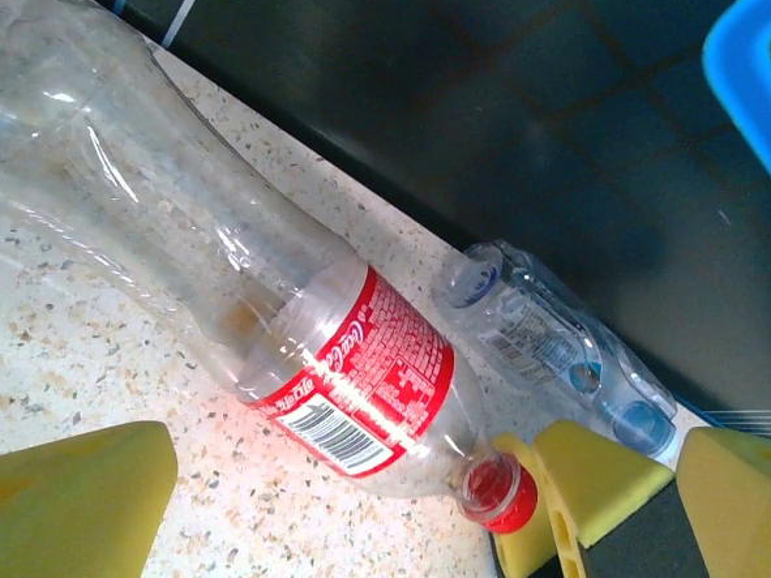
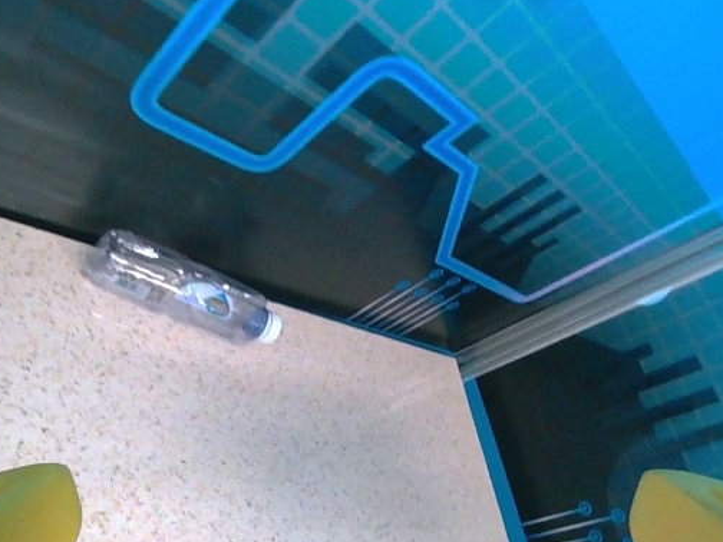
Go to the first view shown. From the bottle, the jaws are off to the right as seen in the photo.
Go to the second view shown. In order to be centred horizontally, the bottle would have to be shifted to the right.
